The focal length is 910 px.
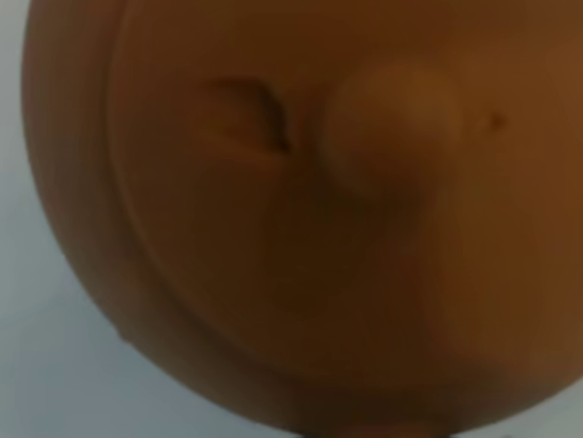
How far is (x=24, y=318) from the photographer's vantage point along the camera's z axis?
0.24 metres

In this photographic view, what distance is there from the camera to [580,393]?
188mm

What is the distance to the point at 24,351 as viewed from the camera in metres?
0.24

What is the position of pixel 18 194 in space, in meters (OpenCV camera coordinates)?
(-0.069, -0.006, 0.237)

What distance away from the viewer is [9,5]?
0.779ft

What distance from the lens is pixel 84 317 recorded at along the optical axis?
0.23 meters

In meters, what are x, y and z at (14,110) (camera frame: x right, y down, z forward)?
(-0.070, -0.027, 0.238)

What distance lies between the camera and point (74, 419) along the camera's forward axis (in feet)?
0.76

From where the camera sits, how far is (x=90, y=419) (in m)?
0.23

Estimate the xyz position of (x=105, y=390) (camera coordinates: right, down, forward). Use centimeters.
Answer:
(-4.6, 4.3, 23.0)

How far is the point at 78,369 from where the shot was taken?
23.2 centimetres

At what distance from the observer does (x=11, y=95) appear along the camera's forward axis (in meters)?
0.24
